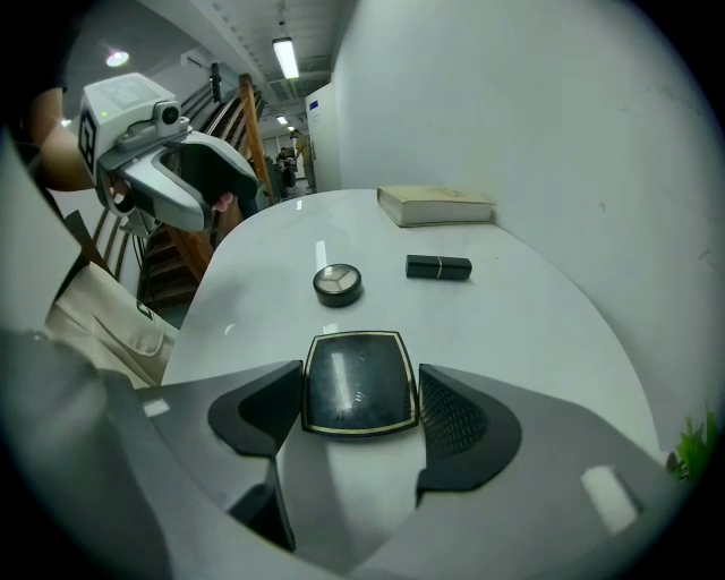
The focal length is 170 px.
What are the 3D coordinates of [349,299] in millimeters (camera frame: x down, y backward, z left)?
(15, -162, 12)

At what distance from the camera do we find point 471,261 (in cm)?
21.4

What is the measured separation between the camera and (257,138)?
70.22 inches

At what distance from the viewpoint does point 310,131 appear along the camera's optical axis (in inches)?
100.77

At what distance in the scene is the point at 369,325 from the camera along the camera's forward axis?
14.9 centimetres

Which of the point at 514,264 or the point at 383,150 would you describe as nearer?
the point at 514,264

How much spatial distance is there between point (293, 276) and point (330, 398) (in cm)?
15.8

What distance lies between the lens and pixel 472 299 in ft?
0.537

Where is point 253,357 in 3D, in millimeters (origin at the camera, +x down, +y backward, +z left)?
(65, -128, 96)

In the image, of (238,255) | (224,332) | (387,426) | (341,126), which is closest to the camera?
(387,426)

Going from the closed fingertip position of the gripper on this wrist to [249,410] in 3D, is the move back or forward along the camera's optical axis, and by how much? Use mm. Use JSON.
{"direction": "back", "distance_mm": 58}

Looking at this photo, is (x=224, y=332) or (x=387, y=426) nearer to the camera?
(x=387, y=426)

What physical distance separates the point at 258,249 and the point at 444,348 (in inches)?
12.08

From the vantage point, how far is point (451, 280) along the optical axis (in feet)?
0.613

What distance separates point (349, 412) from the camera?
7.9 centimetres

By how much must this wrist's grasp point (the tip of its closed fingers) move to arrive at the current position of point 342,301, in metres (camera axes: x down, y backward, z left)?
(-0.036, -0.053, 0.012)

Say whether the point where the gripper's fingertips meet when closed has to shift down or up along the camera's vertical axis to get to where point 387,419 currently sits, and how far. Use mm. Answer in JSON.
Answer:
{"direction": "down", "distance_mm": 19}

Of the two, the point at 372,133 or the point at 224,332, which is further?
the point at 372,133

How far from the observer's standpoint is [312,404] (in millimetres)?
83

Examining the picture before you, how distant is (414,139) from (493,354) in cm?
71.5

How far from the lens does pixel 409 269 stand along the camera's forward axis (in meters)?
0.185

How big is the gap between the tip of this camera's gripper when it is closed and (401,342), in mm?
35

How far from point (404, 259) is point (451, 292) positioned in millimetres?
76

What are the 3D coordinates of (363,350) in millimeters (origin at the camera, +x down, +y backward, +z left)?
(42, -103, 0)

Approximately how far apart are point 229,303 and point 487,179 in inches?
20.45

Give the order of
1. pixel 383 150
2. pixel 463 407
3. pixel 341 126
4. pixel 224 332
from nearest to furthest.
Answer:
pixel 463 407, pixel 224 332, pixel 383 150, pixel 341 126

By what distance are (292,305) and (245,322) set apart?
0.179ft
